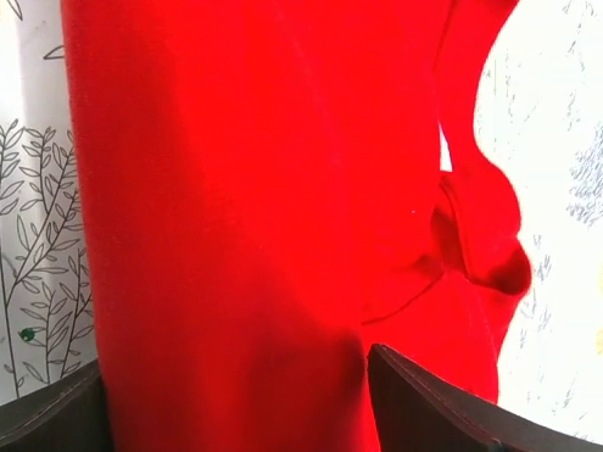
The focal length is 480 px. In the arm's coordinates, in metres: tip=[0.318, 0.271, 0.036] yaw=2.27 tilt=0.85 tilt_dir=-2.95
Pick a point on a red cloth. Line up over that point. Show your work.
Red cloth: pixel (280, 228)
Going straight down, the gripper lands at: (250, 355)
Error right in the image ≈ -0.007 m, after correcting for the viewing angle (in raw pixels, the point is right of the landing spot)
Error up in the image ≈ 0.040 m
Image right, in the arm's axes = (cos(yaw), sin(yaw)) = (cos(2.27), sin(2.27)) = (-0.644, 0.765)
Image up, in the arm's axes = (-sin(yaw), cos(yaw)) = (-0.765, -0.644)
Move = error right * image right + error up * image up = -0.007 * (-0.644, 0.765) + 0.040 * (-0.765, -0.644) = (-0.026, -0.031) m
New position = tip + move = (0.318, 0.271) + (-0.026, -0.031) = (0.292, 0.240) m
Length of the move = sqrt((-0.026)^2 + (-0.031)^2) = 0.040 m
Lined up before the move (within 0.02 m)? 0.040 >= 0.02, so no
